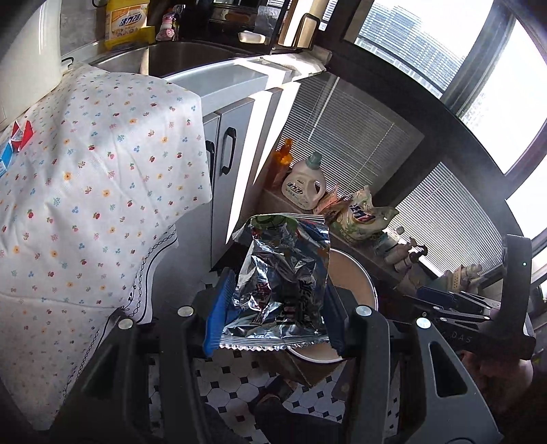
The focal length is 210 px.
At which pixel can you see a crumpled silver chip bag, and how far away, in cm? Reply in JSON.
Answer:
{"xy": [284, 283], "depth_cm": 10.1}

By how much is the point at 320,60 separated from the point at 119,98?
57.5 centimetres

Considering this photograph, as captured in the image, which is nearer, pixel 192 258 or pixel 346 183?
pixel 192 258

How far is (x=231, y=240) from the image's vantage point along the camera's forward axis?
3.125 feet

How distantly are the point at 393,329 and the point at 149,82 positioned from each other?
0.343 metres

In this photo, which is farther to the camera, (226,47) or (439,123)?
(439,123)

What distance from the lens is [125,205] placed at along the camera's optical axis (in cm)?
19.1

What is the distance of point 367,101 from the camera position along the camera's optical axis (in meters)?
0.560

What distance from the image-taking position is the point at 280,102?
0.473 metres

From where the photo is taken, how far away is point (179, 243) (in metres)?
0.462

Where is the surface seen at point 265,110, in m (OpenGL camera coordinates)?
(-0.017, 0.248, -0.436)

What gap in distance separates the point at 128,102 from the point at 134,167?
0.087 meters

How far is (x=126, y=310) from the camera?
24.4 centimetres

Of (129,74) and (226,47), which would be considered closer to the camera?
(129,74)

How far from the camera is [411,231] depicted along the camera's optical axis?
783 millimetres

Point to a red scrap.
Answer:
(21, 134)

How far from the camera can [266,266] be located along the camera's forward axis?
0.345ft

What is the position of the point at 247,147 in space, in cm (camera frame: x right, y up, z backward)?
(-6.3, 17.3, -48.6)

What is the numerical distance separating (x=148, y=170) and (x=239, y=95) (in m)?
0.191
